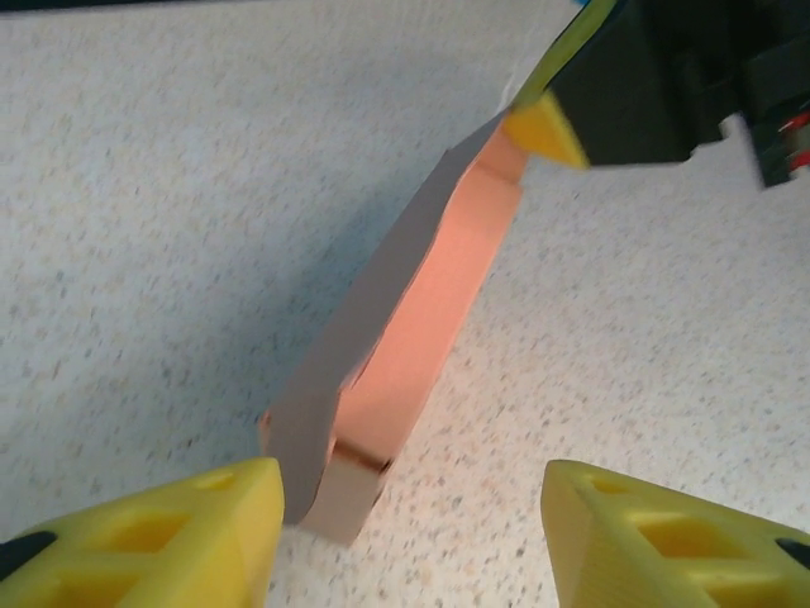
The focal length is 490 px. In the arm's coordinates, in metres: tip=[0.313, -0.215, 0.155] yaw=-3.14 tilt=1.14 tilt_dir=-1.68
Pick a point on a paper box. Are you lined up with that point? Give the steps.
Paper box: pixel (336, 430)
Going straight down, the gripper lands at: (331, 588)
Error right in the picture ≈ -0.013 m
Error up in the picture ≈ 0.024 m
Picture right, in the arm's axes = (cos(yaw), sin(yaw)) = (cos(-3.14), sin(-3.14)) = (-1.000, -0.002)
Picture up, in the arm's axes = (-sin(yaw), cos(yaw)) = (0.002, -1.000)
Move = error right × picture right + error up × picture up = -0.013 × (-1.000, -0.002) + 0.024 × (0.002, -1.000) = (0.013, -0.024) m
New position = tip + move = (0.313, -0.215) + (0.013, -0.024) = (0.326, -0.239) m
Distance to move = √(0.013² + (-0.024)²) = 0.027 m
Lined up (within 0.02 m)? 0.027 ≥ 0.02, so no
